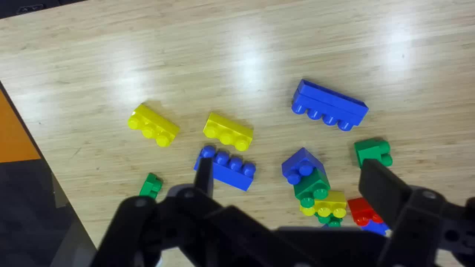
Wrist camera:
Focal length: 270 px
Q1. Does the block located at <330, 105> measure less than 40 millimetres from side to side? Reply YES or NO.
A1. NO

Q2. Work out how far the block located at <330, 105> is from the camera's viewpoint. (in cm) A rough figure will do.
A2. 50 centimetres

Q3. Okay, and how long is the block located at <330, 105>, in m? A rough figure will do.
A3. 0.14 metres

